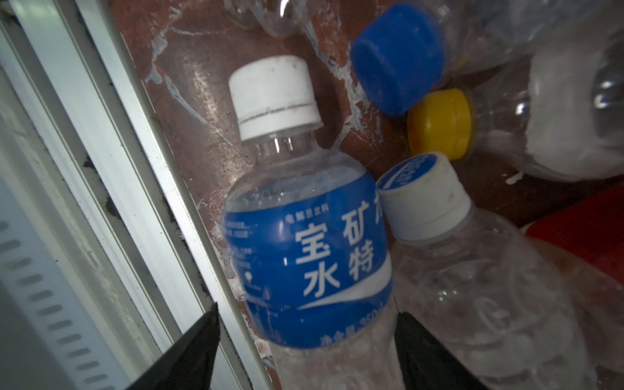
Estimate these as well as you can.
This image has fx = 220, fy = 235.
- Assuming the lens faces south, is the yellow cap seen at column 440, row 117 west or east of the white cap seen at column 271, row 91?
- West.
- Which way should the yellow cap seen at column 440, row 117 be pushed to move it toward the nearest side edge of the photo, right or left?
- Right.
